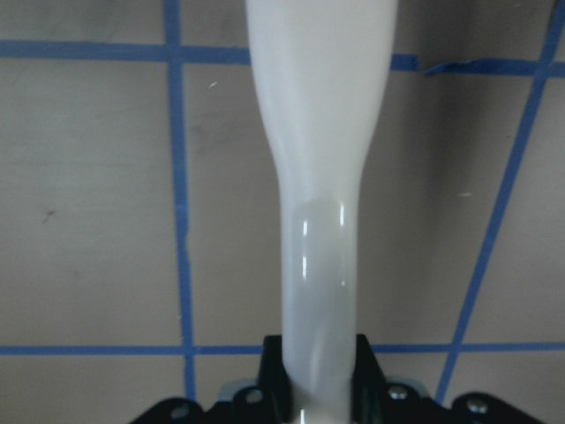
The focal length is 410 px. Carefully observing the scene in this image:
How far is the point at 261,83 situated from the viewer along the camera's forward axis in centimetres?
11.8

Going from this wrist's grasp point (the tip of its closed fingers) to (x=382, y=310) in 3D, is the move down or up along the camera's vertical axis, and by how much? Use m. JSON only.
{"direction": "down", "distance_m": 0.025}

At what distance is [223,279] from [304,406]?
8.17 inches

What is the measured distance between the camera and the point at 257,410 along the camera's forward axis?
0.107 meters

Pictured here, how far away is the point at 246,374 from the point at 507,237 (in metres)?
0.250

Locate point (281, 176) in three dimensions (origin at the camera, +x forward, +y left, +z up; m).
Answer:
(0.122, 0.001, 0.011)

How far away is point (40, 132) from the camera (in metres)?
0.267

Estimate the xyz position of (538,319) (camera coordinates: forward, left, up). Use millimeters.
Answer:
(362, -226, -94)

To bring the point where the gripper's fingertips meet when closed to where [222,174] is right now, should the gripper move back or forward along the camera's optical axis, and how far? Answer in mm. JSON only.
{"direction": "forward", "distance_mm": 127}

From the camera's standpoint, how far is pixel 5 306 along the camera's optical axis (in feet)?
1.068

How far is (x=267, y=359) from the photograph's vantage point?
0.137 metres

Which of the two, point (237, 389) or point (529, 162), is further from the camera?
point (529, 162)

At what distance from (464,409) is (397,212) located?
0.214 metres

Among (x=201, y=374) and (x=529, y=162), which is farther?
(x=201, y=374)

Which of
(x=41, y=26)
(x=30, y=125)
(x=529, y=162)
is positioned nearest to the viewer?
(x=41, y=26)

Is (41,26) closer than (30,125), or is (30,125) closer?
(41,26)

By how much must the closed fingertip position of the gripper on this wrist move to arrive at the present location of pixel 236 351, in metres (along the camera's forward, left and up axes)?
(0.199, 0.054, -0.063)

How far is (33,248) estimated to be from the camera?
0.304 metres

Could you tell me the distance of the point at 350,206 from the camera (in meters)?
0.122

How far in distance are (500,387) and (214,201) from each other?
332 mm

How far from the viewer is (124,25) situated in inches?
9.55

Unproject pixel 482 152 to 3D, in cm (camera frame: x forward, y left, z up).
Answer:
(29.0, -14.1, 4.3)

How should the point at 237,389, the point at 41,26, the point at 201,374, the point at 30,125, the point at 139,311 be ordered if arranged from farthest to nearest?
the point at 201,374, the point at 139,311, the point at 30,125, the point at 41,26, the point at 237,389

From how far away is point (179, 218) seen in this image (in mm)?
300

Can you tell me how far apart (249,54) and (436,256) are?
0.685 feet

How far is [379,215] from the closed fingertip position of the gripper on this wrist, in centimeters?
16.9

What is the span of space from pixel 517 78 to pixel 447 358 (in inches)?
9.75
